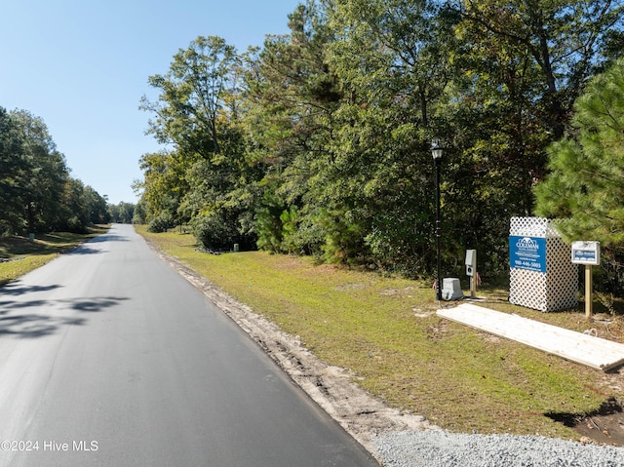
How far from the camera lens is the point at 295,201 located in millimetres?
21312

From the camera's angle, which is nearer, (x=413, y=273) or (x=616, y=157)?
(x=616, y=157)

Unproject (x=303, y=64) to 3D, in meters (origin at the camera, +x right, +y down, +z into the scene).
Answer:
(-0.33, -6.65, 15.39)

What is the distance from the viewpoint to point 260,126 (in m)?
17.3

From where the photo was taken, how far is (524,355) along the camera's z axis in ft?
19.0

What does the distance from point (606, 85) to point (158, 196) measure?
41.4 metres

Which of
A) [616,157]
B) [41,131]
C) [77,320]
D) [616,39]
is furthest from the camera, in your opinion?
[41,131]

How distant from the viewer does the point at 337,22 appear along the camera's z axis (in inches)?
474

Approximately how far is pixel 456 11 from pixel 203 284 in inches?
416

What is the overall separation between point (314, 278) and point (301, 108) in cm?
769

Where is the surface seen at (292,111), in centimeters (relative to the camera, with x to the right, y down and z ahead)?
(-86, -524, 1680)

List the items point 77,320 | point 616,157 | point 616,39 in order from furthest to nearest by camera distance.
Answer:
1. point 616,39
2. point 77,320
3. point 616,157

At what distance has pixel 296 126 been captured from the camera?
16812 mm

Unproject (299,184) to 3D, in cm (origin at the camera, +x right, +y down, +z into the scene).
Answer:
(-53, -213, 1708)

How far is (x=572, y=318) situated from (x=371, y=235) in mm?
6090

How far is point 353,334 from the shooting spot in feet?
22.7

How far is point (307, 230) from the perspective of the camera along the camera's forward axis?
53.0 feet

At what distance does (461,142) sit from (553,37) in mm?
3401

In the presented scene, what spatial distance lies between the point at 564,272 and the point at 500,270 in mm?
4556

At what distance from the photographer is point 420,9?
1068cm

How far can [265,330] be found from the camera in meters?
7.12

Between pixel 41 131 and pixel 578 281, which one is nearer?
pixel 578 281

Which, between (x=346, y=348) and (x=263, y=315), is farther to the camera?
(x=263, y=315)
